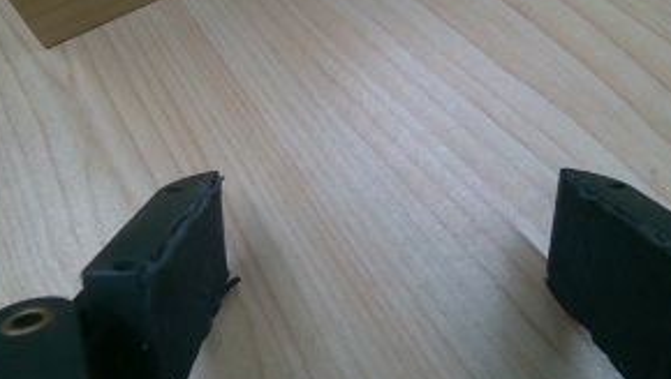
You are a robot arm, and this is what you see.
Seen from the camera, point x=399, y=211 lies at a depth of 4.4 inches.
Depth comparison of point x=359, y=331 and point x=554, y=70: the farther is point x=554, y=70.
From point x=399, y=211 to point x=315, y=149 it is 1.0 inches.
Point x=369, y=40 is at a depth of 5.3 inches.
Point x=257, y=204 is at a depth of 4.5 inches.
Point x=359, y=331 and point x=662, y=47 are 4.4 inches apart.
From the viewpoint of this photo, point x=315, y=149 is 4.7 inches away.
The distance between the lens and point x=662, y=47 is 5.2 inches.
